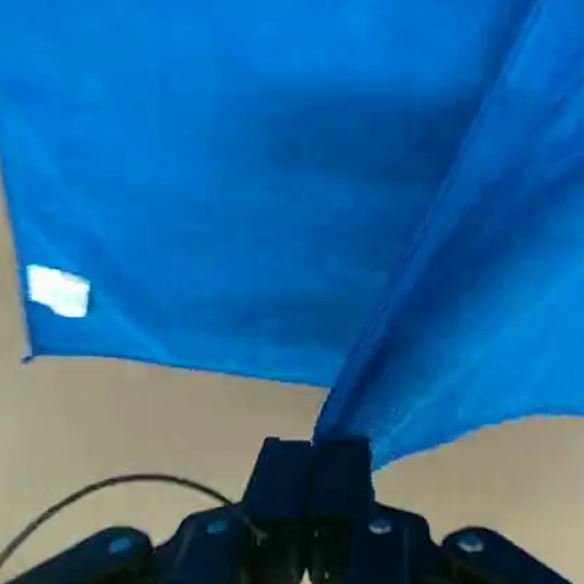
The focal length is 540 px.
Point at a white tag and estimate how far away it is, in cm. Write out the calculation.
Location: (60, 290)
Edges: (27, 282), (87, 301)
Size in pixels = √((87 - 27)² + (301 - 282)²) = 63 px
Real size ≈ 3.4 cm
Depth = focal length · real size / size in pixels = 540 · 3.4 / 63 = 29.1 cm
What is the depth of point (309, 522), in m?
0.111
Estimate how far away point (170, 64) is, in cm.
23.6
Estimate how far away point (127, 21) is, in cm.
22.9
